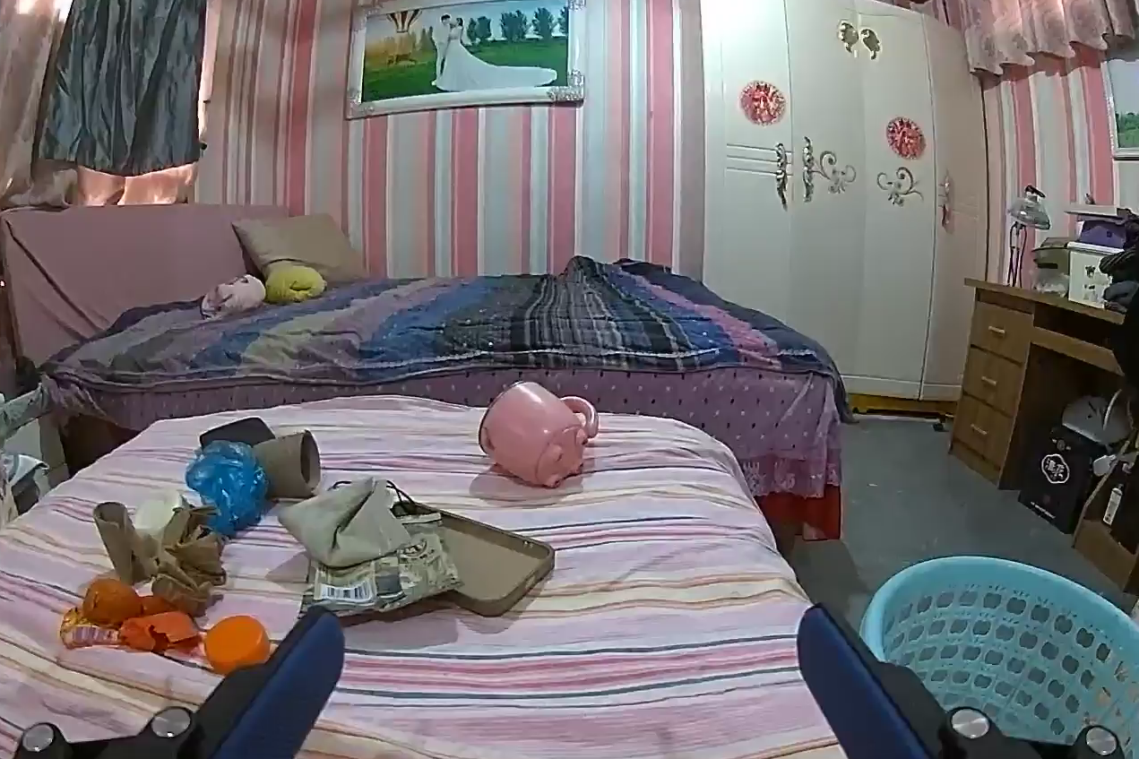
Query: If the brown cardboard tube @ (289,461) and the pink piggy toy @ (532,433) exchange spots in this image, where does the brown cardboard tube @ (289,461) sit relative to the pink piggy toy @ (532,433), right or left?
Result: right
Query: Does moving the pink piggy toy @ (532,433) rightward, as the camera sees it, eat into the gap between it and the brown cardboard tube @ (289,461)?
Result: no
